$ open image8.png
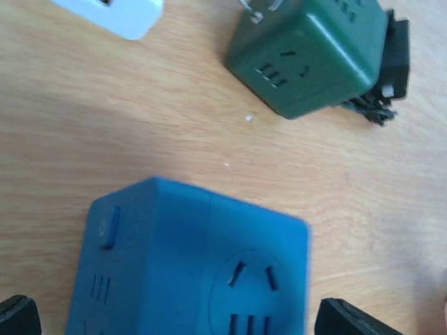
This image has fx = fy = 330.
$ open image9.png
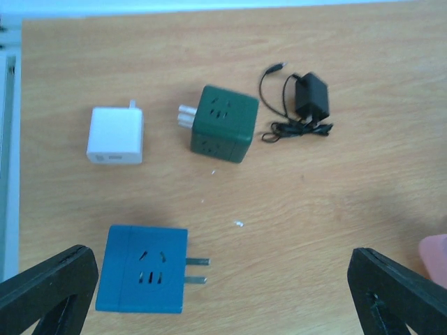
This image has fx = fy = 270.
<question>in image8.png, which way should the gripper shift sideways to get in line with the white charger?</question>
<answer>left</answer>
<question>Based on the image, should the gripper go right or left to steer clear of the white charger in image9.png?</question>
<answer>right</answer>
